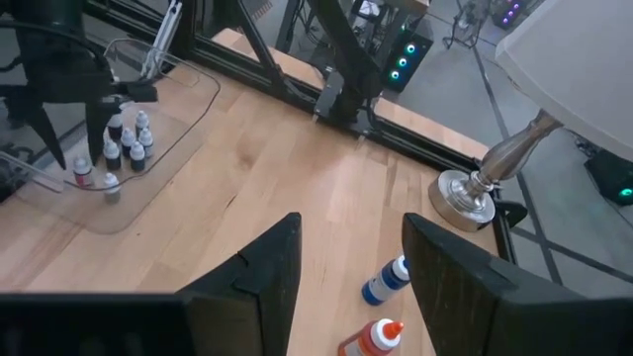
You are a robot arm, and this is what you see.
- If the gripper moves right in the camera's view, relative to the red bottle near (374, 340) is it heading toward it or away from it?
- Toward it.
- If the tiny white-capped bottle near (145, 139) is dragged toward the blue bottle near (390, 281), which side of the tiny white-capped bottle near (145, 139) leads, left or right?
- Right.
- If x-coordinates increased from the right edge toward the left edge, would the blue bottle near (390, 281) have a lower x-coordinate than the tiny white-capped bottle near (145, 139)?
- Yes.
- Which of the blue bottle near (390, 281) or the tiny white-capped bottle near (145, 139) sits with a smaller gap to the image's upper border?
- The tiny white-capped bottle.
